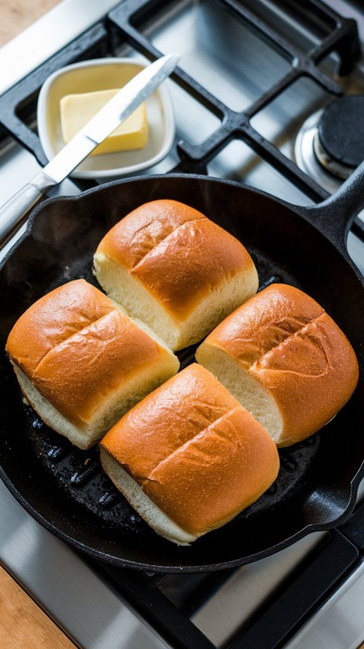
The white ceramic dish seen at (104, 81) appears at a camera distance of 87.6 centimetres.
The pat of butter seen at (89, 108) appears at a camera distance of 84.4 centimetres.
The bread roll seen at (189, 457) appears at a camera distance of 70.3 centimetres.
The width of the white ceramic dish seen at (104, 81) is 10.6 centimetres.
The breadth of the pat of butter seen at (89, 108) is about 5.6 centimetres.
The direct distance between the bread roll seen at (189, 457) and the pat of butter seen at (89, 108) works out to 30.6 centimetres.
